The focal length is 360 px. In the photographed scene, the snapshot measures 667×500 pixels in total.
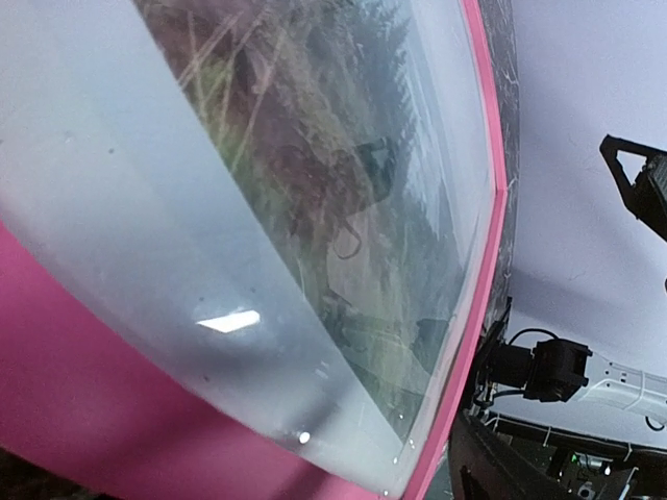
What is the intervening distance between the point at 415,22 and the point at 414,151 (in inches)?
2.92

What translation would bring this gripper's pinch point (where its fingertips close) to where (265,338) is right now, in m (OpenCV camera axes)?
(-0.019, -0.030, 0.005)

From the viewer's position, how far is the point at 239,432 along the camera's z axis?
0.09 metres

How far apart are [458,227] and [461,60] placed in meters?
0.12

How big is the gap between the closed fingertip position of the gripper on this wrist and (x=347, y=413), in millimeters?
44

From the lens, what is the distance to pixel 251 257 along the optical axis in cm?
9.2

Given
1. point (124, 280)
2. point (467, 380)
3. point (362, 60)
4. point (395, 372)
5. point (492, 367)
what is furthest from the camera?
point (492, 367)

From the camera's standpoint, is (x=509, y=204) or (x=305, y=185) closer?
(x=305, y=185)

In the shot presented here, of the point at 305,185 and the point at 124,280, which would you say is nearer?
the point at 124,280

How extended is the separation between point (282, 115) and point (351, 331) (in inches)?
3.21

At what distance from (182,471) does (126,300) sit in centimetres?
4.4

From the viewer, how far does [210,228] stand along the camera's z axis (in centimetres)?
8.1

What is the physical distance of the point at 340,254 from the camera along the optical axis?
12.5cm

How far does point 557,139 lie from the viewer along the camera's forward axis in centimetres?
55.7

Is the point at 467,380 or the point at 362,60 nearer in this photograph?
the point at 362,60

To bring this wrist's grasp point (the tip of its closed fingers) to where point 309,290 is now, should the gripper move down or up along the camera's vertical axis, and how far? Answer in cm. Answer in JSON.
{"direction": "up", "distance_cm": 4.2}

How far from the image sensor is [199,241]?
3.10 inches

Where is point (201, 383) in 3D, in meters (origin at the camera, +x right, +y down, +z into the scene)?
(-0.029, 0.032, 0.078)

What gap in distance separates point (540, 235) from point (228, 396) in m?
0.68

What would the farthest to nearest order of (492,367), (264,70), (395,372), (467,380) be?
(492,367) → (467,380) → (395,372) → (264,70)

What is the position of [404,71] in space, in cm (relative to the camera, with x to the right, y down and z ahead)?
(3.9, -8.7, 15.5)

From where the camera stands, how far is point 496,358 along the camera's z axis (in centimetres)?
46.6

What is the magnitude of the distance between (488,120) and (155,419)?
1.106ft

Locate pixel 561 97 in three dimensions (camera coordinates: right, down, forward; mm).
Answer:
(453, -295, 537)

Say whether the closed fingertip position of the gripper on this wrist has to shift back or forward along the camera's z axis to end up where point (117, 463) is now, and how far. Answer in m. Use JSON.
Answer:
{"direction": "back", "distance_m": 0.038}

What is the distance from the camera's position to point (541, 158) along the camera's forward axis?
0.58 meters

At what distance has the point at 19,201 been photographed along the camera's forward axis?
46mm
